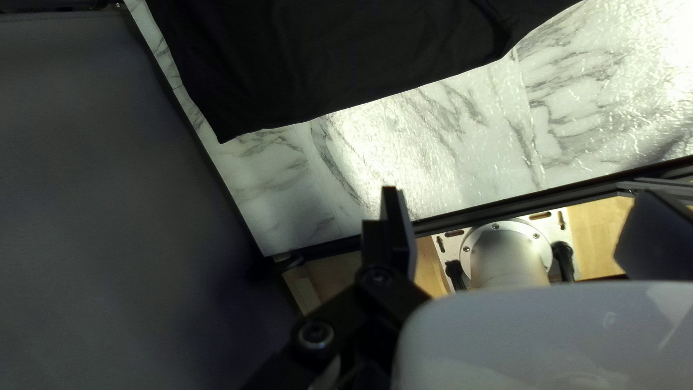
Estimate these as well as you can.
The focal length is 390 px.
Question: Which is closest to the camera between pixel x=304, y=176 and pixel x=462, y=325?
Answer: pixel x=462, y=325

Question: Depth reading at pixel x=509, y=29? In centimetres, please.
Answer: 43.2 centimeters

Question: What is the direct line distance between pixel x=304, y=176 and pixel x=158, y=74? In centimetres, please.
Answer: 26.6 centimeters

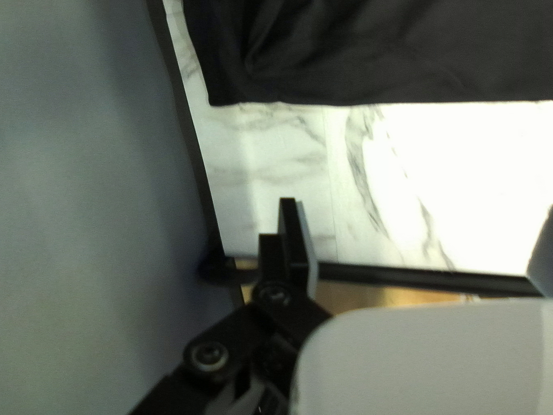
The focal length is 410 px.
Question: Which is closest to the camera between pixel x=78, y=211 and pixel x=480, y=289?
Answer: pixel x=78, y=211

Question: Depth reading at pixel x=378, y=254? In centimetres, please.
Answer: 49.9 centimeters

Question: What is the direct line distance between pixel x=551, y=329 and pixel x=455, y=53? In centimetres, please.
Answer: 35.0 centimeters

